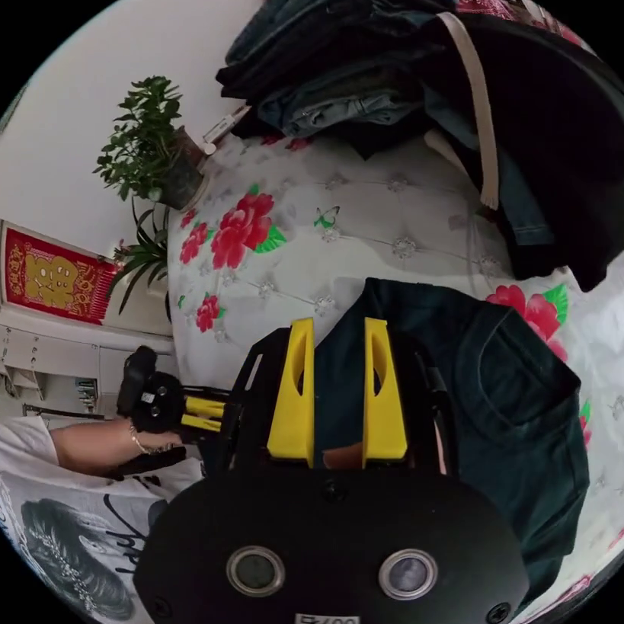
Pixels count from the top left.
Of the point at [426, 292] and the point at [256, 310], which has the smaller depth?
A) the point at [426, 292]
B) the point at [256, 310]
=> A
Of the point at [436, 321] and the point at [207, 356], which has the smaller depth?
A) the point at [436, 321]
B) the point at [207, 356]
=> A
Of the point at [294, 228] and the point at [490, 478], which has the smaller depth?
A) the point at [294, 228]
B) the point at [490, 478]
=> B
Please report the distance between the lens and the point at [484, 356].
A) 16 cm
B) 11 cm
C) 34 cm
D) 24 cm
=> A
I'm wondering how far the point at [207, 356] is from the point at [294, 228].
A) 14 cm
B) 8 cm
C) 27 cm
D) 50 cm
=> C
